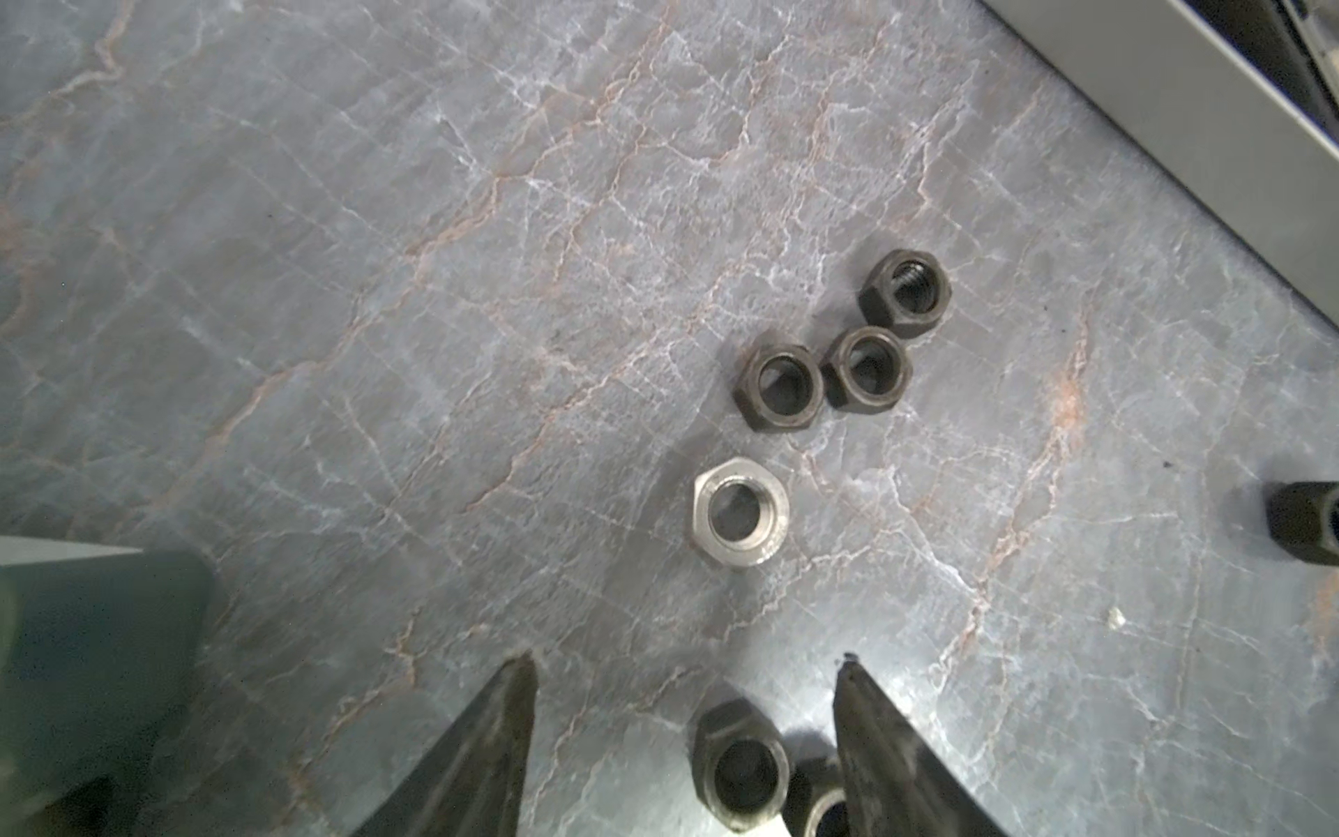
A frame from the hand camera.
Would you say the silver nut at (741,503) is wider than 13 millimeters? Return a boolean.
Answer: True
